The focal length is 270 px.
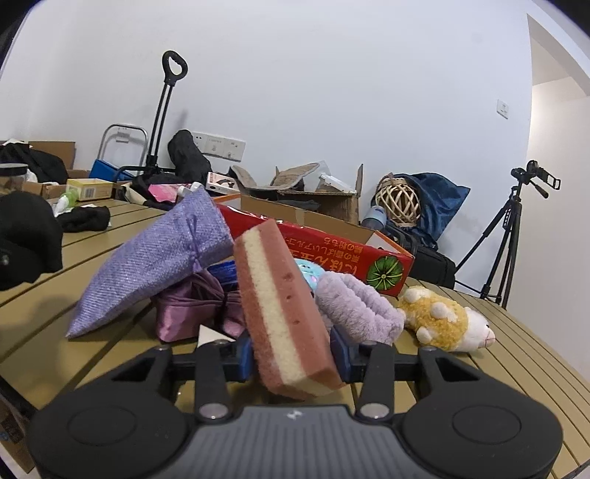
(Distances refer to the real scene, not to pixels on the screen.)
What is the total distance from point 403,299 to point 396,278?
4.01 inches

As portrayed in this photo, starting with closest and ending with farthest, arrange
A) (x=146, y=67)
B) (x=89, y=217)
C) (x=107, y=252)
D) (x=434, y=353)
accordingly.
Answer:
1. (x=434, y=353)
2. (x=107, y=252)
3. (x=89, y=217)
4. (x=146, y=67)

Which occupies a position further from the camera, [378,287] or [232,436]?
[378,287]

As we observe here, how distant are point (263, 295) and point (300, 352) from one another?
0.113ft

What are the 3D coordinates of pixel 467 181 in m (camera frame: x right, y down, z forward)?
(0.829, -0.409, 1.097)

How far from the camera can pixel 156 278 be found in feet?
0.51

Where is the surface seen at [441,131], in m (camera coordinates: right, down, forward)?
(0.674, -0.625, 1.034)

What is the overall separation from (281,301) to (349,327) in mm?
111

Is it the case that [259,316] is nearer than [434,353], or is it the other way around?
[434,353]

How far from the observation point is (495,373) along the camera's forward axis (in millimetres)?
251

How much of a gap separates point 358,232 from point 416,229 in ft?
1.51

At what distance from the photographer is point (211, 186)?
2.429 feet

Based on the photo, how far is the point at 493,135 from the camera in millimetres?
1018

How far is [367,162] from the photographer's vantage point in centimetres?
109.1

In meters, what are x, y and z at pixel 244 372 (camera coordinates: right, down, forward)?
(-0.019, 0.038, 0.092)

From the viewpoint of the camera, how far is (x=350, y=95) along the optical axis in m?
1.01

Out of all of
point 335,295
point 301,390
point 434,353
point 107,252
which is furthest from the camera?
point 107,252

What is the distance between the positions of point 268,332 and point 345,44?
133.7cm

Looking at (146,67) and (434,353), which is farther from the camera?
(146,67)

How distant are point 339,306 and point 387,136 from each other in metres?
1.08

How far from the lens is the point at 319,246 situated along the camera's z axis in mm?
399

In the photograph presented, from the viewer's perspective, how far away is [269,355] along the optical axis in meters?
0.11

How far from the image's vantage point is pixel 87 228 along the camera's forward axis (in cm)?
33.0
